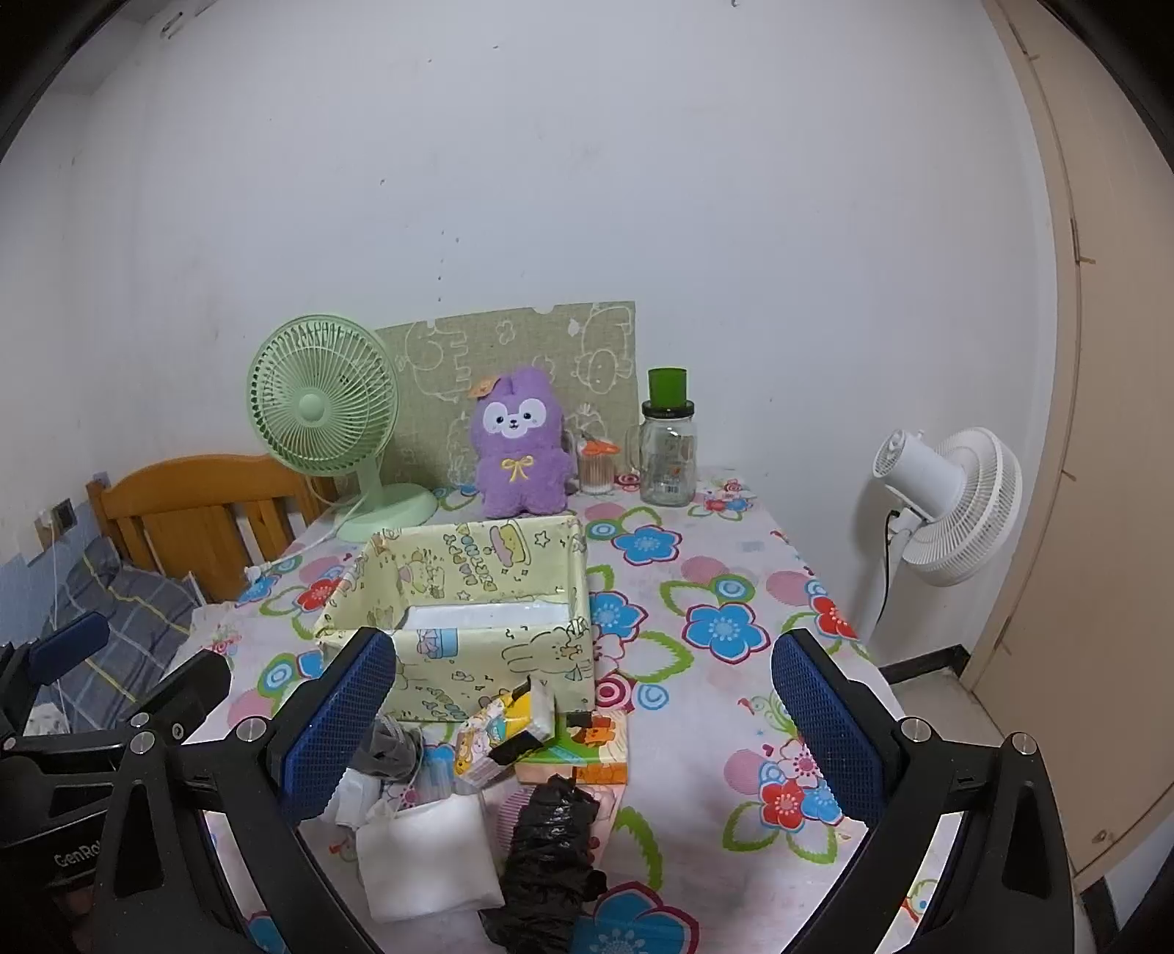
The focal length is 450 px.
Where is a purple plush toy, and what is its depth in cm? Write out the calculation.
Location: (515, 432)
Edges: (475, 448), (561, 436)
Size in the image = √((561 - 475)² + (448 - 436)²) = 87 px
Physical size ≈ 12.5 cm
Distance from the camera = focal length × physical size / size in the image = 450 × 12.5 / 87 = 64.7 cm
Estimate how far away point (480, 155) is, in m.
0.537
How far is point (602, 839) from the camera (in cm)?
21.4
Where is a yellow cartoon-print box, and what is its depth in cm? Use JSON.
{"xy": [405, 574], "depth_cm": 41.7}
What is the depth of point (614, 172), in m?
0.556
